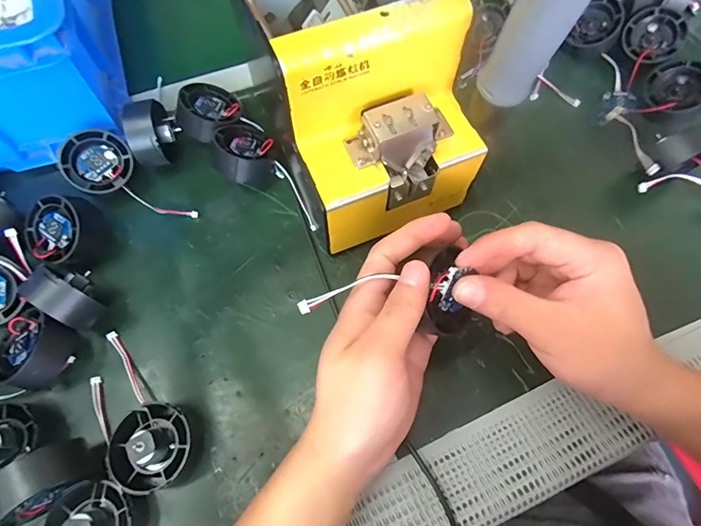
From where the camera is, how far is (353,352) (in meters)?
0.200

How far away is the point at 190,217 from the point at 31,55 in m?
0.150

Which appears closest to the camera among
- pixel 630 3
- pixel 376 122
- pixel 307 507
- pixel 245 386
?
pixel 307 507

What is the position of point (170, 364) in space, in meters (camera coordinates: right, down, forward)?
(-0.132, 0.074, 0.304)

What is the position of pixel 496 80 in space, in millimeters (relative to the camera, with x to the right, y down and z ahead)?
(90, -113, 256)

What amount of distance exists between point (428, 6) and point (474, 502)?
1.010ft

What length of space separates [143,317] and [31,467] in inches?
4.53

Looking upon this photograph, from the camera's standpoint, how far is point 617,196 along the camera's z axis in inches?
15.49

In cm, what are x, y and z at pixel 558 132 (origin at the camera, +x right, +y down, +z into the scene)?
(20.1, -12.6, 40.1)

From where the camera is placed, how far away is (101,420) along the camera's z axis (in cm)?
29.2

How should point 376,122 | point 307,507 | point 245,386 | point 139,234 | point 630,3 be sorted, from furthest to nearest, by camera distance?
1. point 630,3
2. point 139,234
3. point 245,386
4. point 376,122
5. point 307,507

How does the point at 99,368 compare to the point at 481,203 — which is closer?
the point at 99,368

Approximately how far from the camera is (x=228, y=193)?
362mm

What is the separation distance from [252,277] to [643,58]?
0.420 meters

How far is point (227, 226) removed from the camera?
353 mm

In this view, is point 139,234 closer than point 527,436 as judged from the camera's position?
No

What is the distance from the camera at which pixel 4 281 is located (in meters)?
0.306

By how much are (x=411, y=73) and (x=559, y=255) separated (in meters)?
0.159

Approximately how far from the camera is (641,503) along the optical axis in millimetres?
417

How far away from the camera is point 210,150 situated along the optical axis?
0.368 meters

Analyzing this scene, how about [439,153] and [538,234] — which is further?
[439,153]

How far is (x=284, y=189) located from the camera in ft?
1.196

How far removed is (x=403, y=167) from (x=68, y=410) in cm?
29.6
